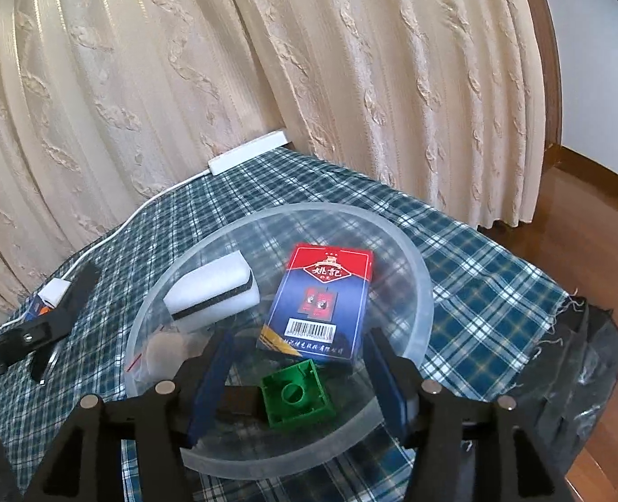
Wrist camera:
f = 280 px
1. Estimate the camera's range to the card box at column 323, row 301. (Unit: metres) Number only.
0.169
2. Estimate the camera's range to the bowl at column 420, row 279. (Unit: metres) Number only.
0.150
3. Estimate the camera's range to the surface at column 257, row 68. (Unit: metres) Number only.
0.452
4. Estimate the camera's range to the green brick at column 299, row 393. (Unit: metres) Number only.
0.131
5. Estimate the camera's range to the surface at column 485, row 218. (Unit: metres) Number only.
1.092
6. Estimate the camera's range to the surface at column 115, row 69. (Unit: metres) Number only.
0.336
